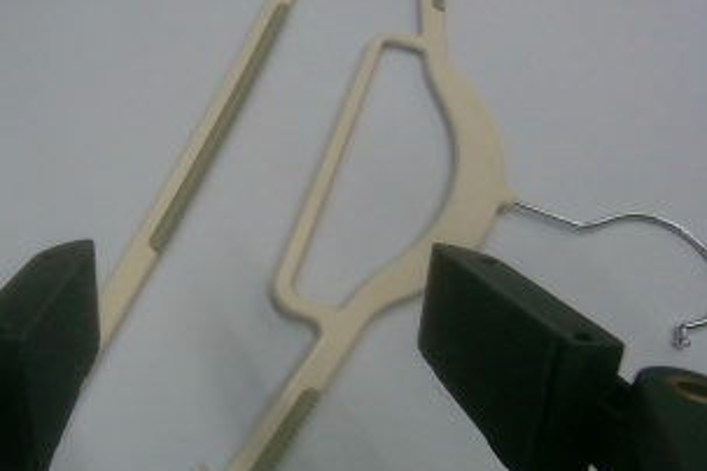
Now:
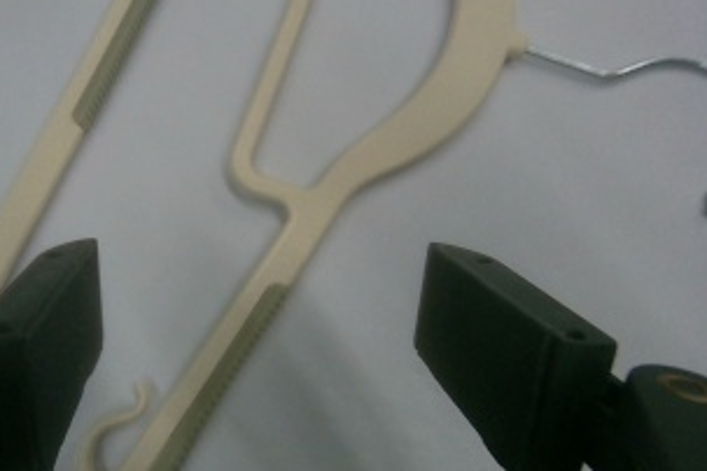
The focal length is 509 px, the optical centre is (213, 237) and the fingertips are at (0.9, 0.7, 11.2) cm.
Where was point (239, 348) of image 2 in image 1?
[279, 441]
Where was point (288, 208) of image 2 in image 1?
[320, 326]
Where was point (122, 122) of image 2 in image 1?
[188, 248]
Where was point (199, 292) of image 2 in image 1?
[246, 393]
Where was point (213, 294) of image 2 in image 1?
[258, 395]
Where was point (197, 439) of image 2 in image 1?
out of view
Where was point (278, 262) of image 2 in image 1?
[312, 370]
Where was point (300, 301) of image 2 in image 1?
[331, 403]
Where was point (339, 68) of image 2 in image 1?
[364, 212]
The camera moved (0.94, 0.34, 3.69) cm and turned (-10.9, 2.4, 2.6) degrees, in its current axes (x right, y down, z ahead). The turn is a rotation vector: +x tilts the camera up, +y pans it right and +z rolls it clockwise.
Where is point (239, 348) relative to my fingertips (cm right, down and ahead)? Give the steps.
In image 1: (279, 441)
Lens distortion: small
Without the rotation = (279, 441) rotated by (10.9, -2.4, -2.6) degrees = (261, 332)
Parallax in x = 261 - 239 = 22 px
Pixels from centre = 261 - 213 = 48 px
Depth = (focal length * move right - pixels from centre * move ahead) / parallax = (509 * 0.94 - 48 * 3.69) / 22 = (478.46 - 177.12) / 22 = 301.34 / 22 = 13.7 cm
Right of the camera = (x - centre x) * depth / focal length = (239 - 213) * 13.7 / 509 = 0.7 cm
Down from the camera = (y - centre y) * depth / focal length = (348 - 237) * 13.7 / 509 = 3.0 cm
From the fingertips = (right, down, depth) - fingertips = (0.7, 3.0, 13.7) - (0.9, 0.7, 11.2) = (-0.2, 2.3, 2.5) cm
Is that point where the fingertips would close? no
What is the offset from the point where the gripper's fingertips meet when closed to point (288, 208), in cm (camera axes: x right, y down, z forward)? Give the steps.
In image 1: (320, 326)
Lens distortion: small
Without the rotation = (320, 326) rotated by (10.9, -2.4, -2.6) degrees = (298, 224)
Parallax in y = 224 - 208 = 16 px
Pixels from centre = 224 - 237 = -13 px
Depth = (focal length * move down - pixels from centre * move ahead) / parallax = (509 * 0.34 - (-13) * 3.69) / 16 = (173.06 - (-47.97)) / 16 = 221.03 / 16 = 13.8 cm
Right of the camera = (x - centre x) * depth / focal length = (288 - 213) * 13.8 / 509 = 2.0 cm
Down from the camera = (y - centre y) * depth / focal length = (208 - 237) * 13.8 / 509 = -0.8 cm
From the fingertips = (right, down, depth) - fingertips = (2.0, -0.8, 13.8) - (0.9, 0.7, 11.2) = (1.1, -1.5, 2.6) cm
Is that point where the fingertips would close? no
